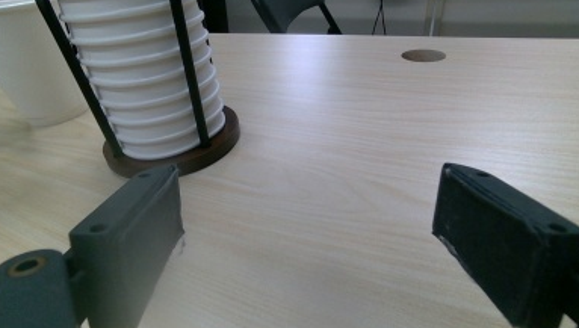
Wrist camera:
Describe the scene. A light wood-grain table fills most of the view, with a ribbed white object on a dark round base at the upper left and part of another white item beside it. Two dark gripper fingers reach in from the left and right edges. Part of a dark chair shows in the background.
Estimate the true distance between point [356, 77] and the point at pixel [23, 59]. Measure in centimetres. 31 cm.
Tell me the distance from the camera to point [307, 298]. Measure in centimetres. 14 cm.
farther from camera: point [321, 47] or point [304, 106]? Point [321, 47].
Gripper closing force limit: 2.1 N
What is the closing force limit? 2.1 N
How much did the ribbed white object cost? I can't tell its price from the photo.
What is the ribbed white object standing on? A dark round base
